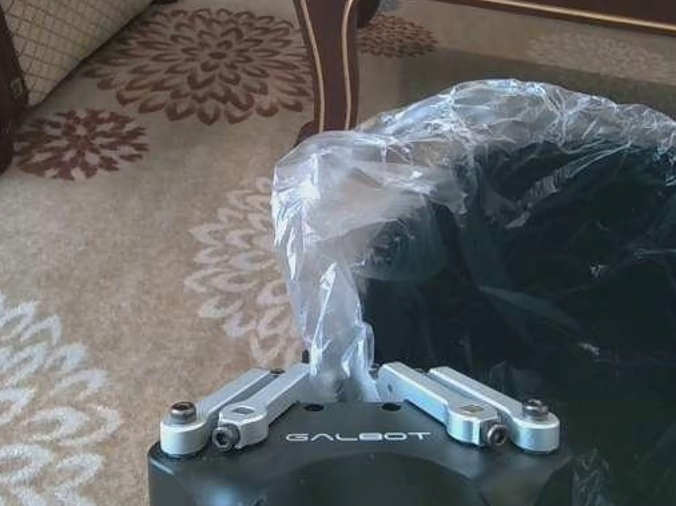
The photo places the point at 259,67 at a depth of 115.4 cm.
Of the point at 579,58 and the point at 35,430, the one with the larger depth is the point at 579,58.
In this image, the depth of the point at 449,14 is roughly 156.1 cm.
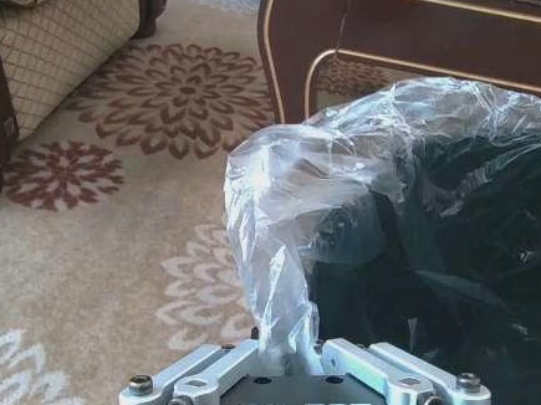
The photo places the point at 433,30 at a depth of 68.5 cm.
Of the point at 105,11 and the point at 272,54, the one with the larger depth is the point at 105,11.
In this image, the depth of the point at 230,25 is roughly 162.5 cm.
